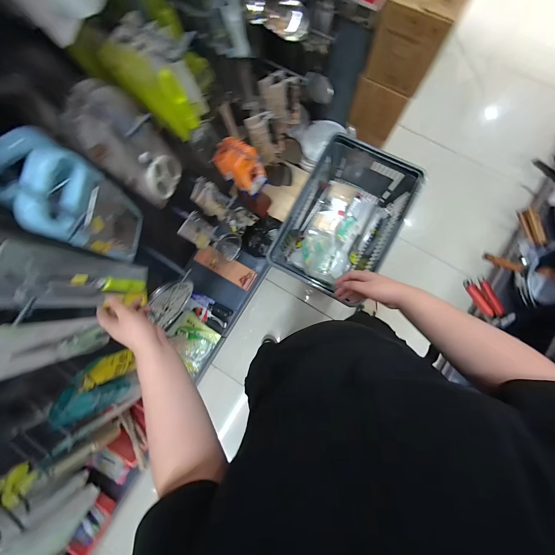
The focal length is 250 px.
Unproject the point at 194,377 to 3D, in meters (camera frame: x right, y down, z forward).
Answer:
(-0.439, 0.531, 1.309)

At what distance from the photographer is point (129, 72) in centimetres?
38.1

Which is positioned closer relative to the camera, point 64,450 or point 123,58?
point 123,58

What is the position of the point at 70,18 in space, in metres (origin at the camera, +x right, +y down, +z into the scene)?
(-0.226, -0.282, 0.269)

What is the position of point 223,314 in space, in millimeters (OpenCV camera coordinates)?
(-287, 197, 1309)

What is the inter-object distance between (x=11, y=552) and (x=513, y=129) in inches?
108.29

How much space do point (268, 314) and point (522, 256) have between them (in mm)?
1305

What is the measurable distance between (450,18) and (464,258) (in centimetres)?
136.2

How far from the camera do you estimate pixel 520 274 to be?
111.6 centimetres

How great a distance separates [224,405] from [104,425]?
0.723 meters

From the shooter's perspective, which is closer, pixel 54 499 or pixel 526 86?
pixel 54 499

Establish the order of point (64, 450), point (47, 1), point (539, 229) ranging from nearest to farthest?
point (47, 1) → point (64, 450) → point (539, 229)

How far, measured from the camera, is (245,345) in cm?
148.6

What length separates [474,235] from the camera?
5.236ft

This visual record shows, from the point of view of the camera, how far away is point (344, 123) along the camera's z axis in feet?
4.110

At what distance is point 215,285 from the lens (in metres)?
1.348

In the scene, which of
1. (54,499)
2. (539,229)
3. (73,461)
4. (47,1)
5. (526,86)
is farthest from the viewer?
(526,86)

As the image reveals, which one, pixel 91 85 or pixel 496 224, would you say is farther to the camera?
pixel 496 224

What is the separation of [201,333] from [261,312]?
1.198 feet

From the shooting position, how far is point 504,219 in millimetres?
1483

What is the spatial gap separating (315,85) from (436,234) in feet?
4.283

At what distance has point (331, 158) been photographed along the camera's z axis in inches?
32.84

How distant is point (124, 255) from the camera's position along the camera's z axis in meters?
0.548
